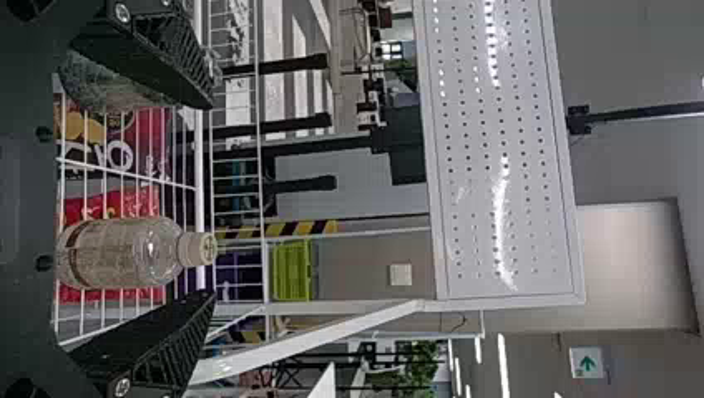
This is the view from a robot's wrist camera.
In this image, the depth of point column 148, row 241 is roughly 29 cm.
From where the picture was taken, point column 387, row 98 is about 798 cm away.
In this image, the depth of point column 346, row 163 is roughly 225 cm.
Relative to the camera, point column 362, row 204 sits at a depth of 217 cm.
The distance from the camera to point column 503, row 188 comes out to 48 cm.
